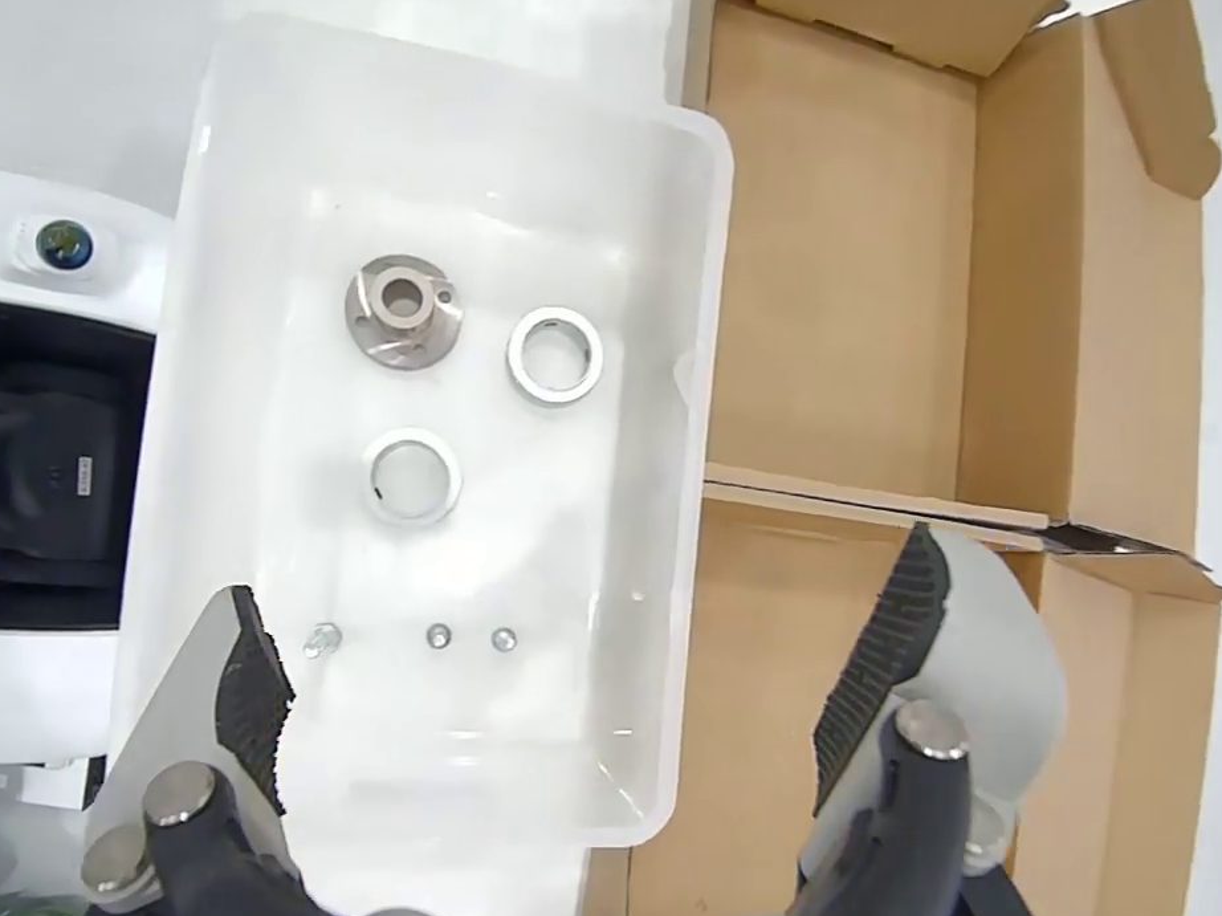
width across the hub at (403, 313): 54mm.
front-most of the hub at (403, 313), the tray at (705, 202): The tray.
